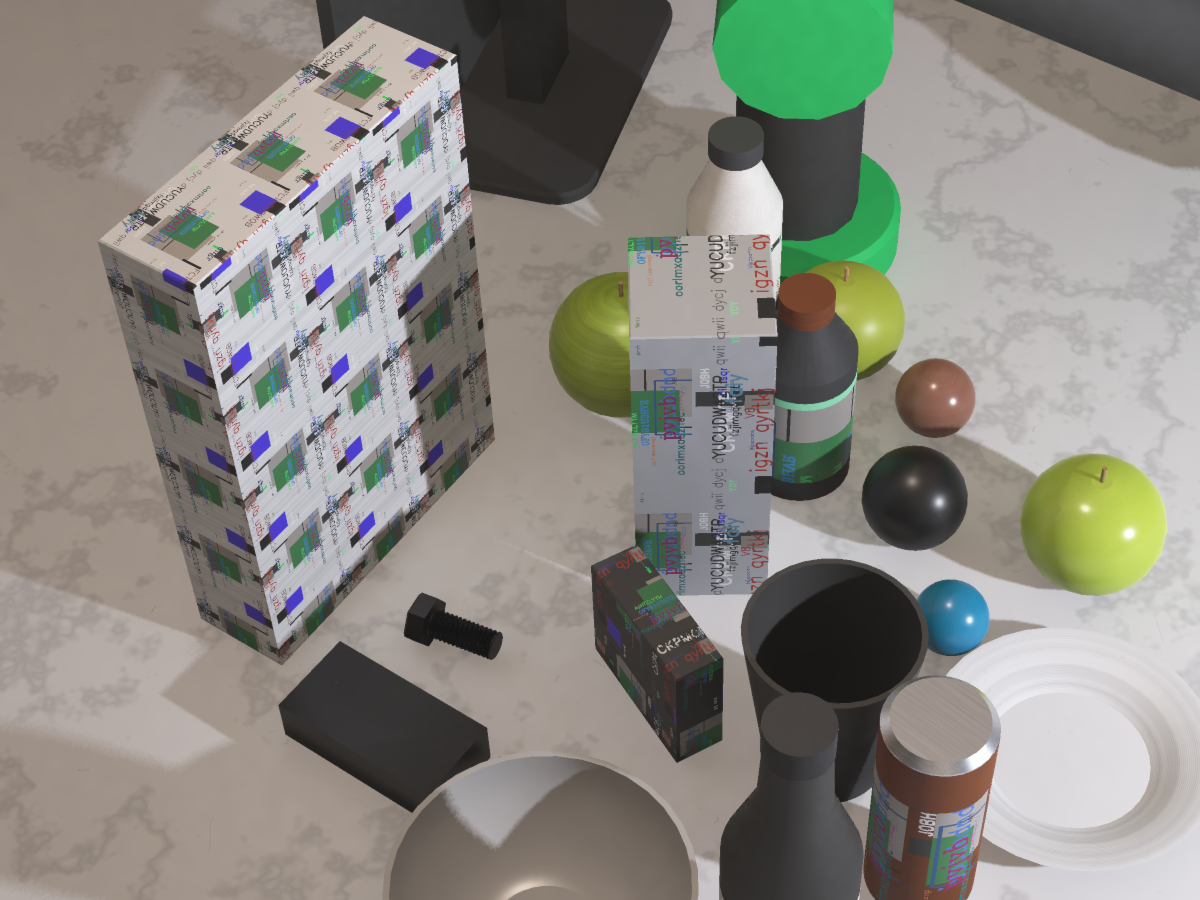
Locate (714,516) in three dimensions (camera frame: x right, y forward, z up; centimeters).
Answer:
(5.9, 114.3, -3.4)

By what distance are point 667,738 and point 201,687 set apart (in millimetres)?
248

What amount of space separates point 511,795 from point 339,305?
251 mm

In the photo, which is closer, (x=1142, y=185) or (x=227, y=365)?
(x=227, y=365)

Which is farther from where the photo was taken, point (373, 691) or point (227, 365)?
point (373, 691)

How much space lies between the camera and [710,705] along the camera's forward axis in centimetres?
110.2

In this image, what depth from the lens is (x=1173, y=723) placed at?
1.116 metres

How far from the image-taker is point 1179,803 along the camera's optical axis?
108.4 centimetres

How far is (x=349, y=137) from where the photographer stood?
1025 mm

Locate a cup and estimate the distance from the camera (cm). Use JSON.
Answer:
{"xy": [835, 650], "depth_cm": 111.6}

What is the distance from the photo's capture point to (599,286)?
4.085ft

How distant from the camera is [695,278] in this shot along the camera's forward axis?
42.14 inches

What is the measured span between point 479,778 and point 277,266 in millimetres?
262

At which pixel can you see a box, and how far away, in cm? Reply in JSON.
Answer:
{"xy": [703, 408], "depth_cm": 108.2}

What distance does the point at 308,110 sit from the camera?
3.409 feet

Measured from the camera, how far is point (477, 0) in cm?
136.3

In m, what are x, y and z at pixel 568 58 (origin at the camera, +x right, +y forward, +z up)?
(-0.021, 1.483, 0.261)

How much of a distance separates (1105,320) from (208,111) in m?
0.600
